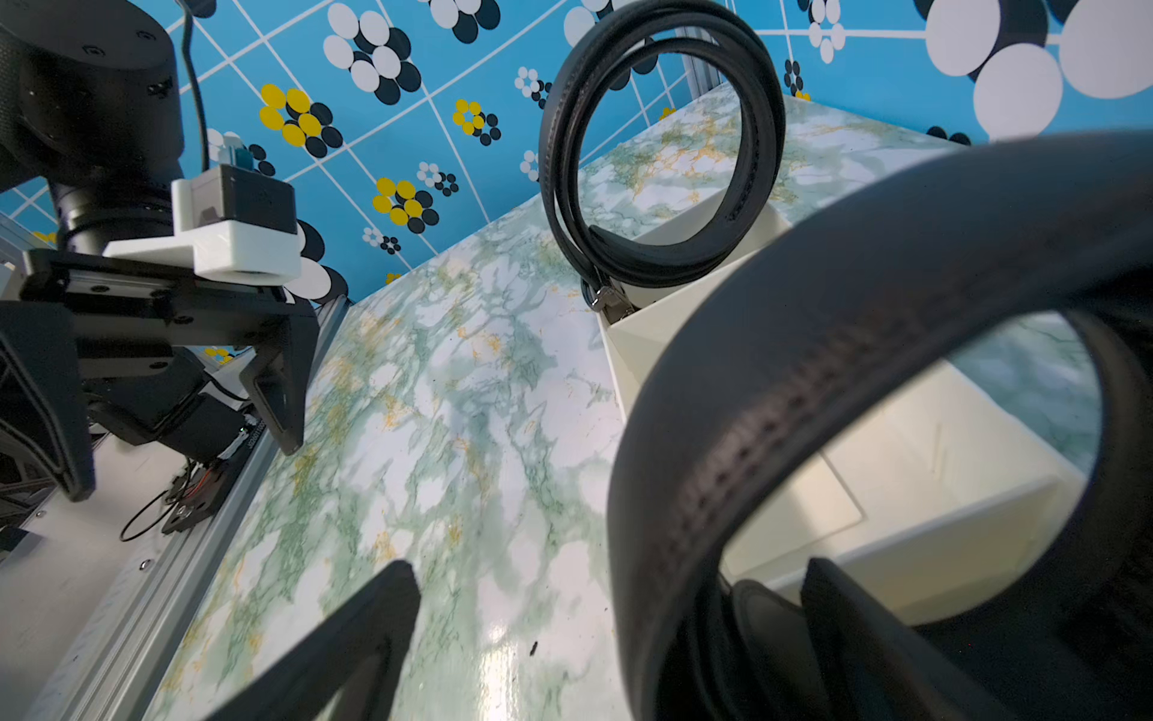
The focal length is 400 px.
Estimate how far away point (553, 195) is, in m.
0.207
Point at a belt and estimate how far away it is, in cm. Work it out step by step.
Position in the image: (606, 256)
Opposite edges: (541, 159), (784, 124)
Apparent span = √((784 − 541)² + (159 − 124)²) = 246 px
Real span ≈ 12.9 cm
Depth = focal length × real span ÷ apparent span = 400 × 12.9 ÷ 246 = 21.0 cm
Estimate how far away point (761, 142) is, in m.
0.216
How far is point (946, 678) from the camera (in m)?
0.060
